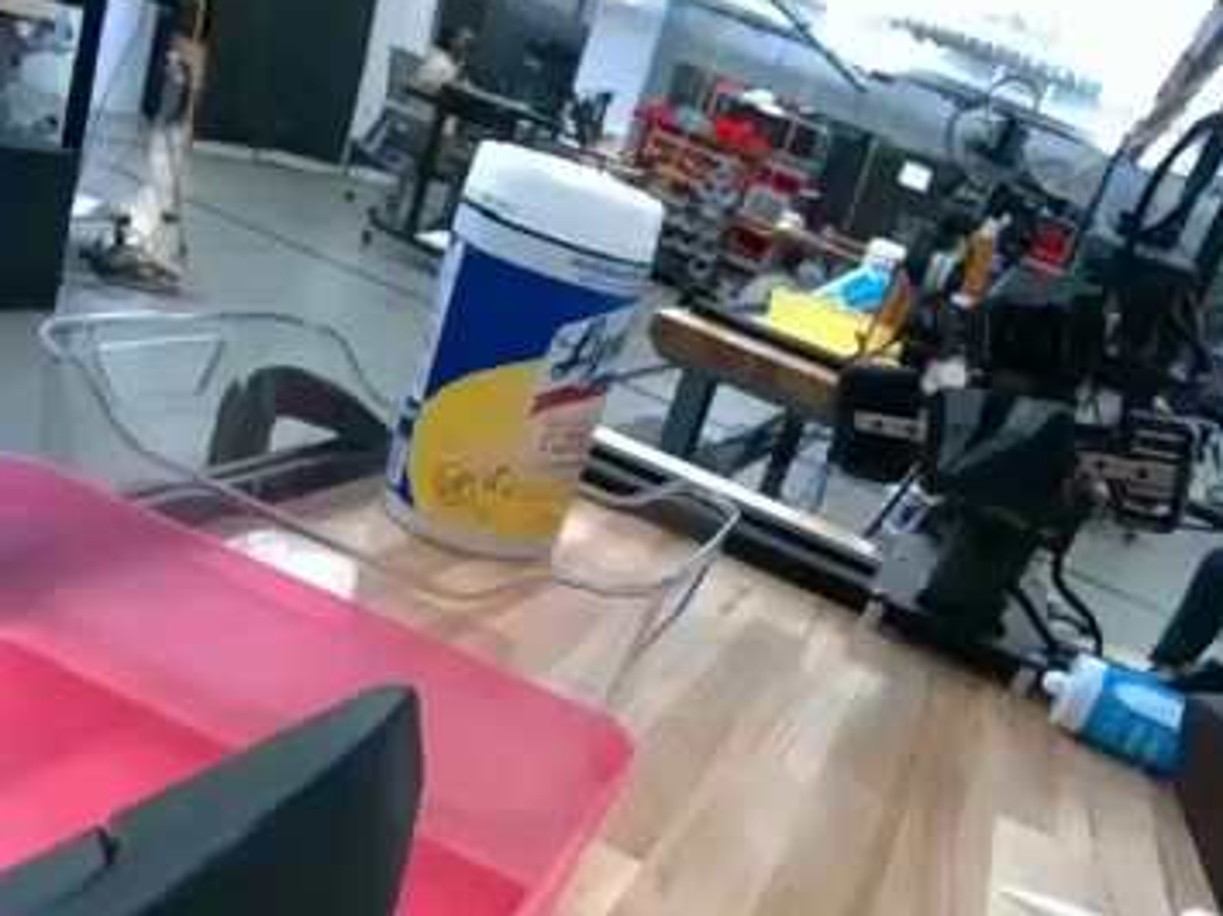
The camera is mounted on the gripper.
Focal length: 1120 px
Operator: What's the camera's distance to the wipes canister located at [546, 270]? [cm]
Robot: 59.6 centimeters.
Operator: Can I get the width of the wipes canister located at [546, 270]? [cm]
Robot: 10.2 centimeters.
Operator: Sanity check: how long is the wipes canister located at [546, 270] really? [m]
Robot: 0.224 meters.
